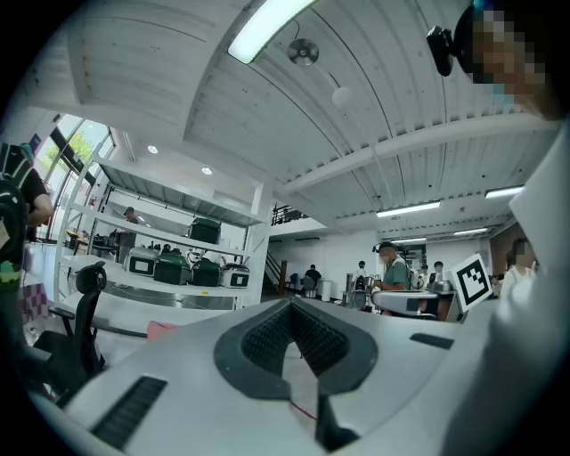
How far are the spot at (330,183) and the spot at (364,246) from each other? [feet]
=> That's roughly 9.8ft.
I want to know how far the spot at (330,183) is from the camera. [feet]
=> 7.7ft.
distance from the spot at (321,176) to the spot at (381,147)? [feet]
=> Close to 3.0ft.
Estimate depth: the spot at (364,246). [feet]
=> The spot at (364,246) sits about 13.8ft away.
Estimate how far from the lens the spot at (295,267) is. [feet]
=> The spot at (295,267) sits about 18.5ft away.
What's the depth of the spot at (338,108) in this frame? [feet]
=> Roughly 3.5ft.
